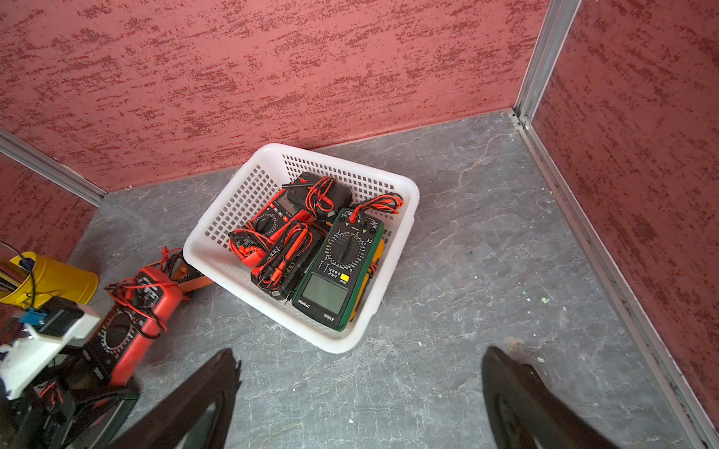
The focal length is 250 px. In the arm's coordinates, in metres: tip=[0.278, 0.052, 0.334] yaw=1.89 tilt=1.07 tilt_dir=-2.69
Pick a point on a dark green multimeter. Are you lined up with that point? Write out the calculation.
Dark green multimeter: pixel (328, 293)
Where the gripper would land if lowered straight down: (406, 392)
Error right in the image ~ -0.097 m
Error up in the image ~ 0.111 m
Image right, in the arm's axes = (cos(yaw), sin(yaw)) = (cos(1.89), sin(1.89)) = (-0.314, 0.949)
Image up, in the arm's axes = (-sin(yaw), cos(yaw)) = (-0.949, -0.314)
Move = error right * image right + error up * image up = -0.097 * (-0.314, 0.949) + 0.111 * (-0.949, -0.314) = (-0.075, -0.127) m
Target = tip + move = (0.278, 0.052) + (-0.075, -0.127) = (0.203, -0.075) m
Length of the move = sqrt((-0.075)**2 + (-0.127)**2) = 0.147 m
Lined up (within 0.02 m)? 0.147 >= 0.02, so no
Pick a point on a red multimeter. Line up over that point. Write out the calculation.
Red multimeter: pixel (116, 350)
Where the gripper would land if lowered straight down: (406, 392)
Error right in the image ~ -0.384 m
Error up in the image ~ 0.040 m
Image right, in the arm's axes = (cos(yaw), sin(yaw)) = (cos(1.89), sin(1.89)) = (-0.314, 0.949)
Image up, in the arm's axes = (-sin(yaw), cos(yaw)) = (-0.949, -0.314)
Move = error right * image right + error up * image up = -0.384 * (-0.314, 0.949) + 0.040 * (-0.949, -0.314) = (0.083, -0.377) m
Target = tip + move = (0.278, 0.052) + (0.083, -0.377) = (0.361, -0.325) m
Length of the move = sqrt(0.083**2 + (-0.377)**2) = 0.386 m
Lined up before moving (within 0.02 m)? 0.386 >= 0.02, so no
